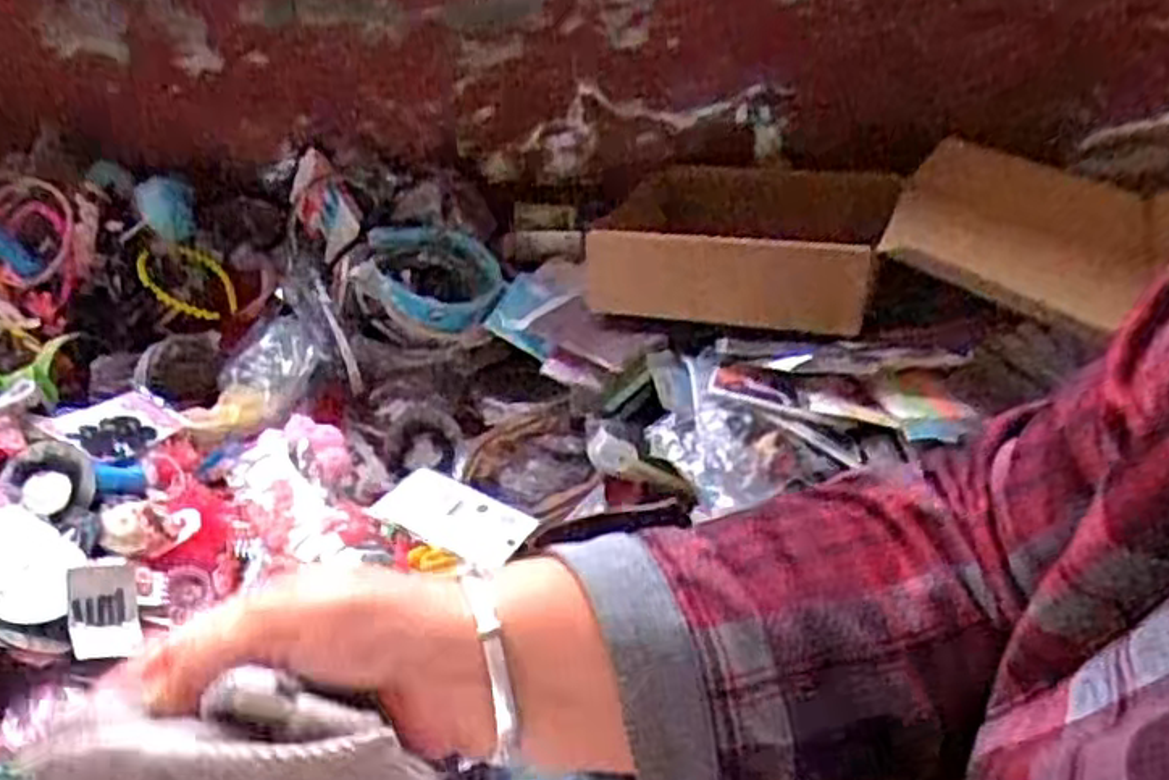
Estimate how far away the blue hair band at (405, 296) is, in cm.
107.1
